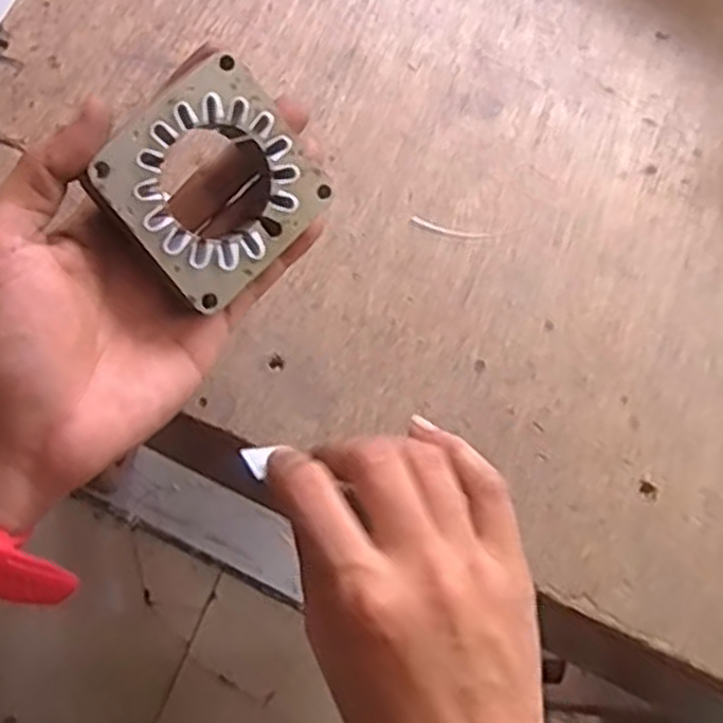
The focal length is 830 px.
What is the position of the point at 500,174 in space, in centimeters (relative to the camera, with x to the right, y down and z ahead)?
(7.3, -10.4, 46.0)

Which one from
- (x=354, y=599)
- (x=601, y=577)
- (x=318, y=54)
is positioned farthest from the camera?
(x=318, y=54)

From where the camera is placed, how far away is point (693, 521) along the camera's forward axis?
0.420m

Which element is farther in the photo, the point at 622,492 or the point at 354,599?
the point at 622,492

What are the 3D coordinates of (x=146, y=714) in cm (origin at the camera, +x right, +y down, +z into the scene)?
(-20.2, 31.3, 80.4)

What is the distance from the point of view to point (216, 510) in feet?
3.382

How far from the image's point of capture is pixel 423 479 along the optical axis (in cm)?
33.0

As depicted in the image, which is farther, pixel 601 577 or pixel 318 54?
pixel 318 54

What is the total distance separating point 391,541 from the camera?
31.9 cm

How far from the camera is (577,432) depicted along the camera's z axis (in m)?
0.423

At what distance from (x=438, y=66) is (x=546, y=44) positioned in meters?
0.068

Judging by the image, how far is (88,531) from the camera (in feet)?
2.749

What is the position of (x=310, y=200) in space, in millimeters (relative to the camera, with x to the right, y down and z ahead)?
(-21, -64, 321)

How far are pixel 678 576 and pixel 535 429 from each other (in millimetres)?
80

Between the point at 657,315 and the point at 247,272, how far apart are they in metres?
0.232

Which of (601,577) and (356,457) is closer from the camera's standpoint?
(356,457)

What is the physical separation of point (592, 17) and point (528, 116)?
0.088 meters

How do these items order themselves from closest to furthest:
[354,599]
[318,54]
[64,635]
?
[354,599], [318,54], [64,635]

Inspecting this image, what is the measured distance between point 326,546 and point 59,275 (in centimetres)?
13.3

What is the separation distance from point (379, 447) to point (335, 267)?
0.420ft

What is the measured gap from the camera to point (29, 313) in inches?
10.41

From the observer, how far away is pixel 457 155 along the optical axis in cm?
45.9

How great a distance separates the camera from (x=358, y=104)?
460 millimetres
